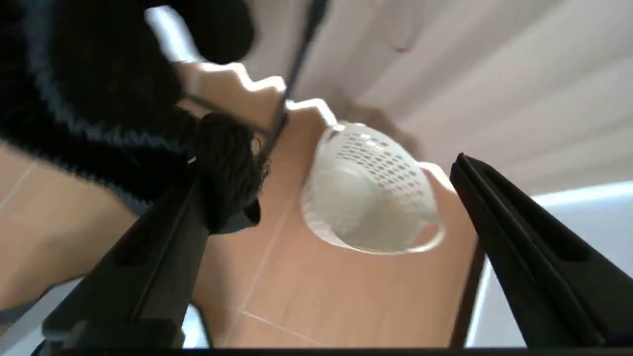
1. The point at (565, 166) vs the point at (326, 180), which is nearer the lens?
That's the point at (565, 166).
2. i need the depth for the point at (472, 271)
Report lengths in metres. A rough figure will do.
It's roughly 1.5 m from the lens.
3. Roughly how far is the point at (472, 271) from the point at (277, 54) in the actual scene? Report lengths in metres. A rough figure will do.
Roughly 1.3 m in a straight line.
4. Has the point at (459, 145) got more than 2 m of space between it and the camera? True or false?
False
5. What's the straight distance from the point at (324, 308) over to the point at (570, 86)? Report lengths in metres. A rough figure will do.
Best guess: 1.1 m.
6. What distance separates the point at (324, 308) from the camera? Report lengths in metres. A rough figure will do.
It's roughly 1.3 m from the lens.
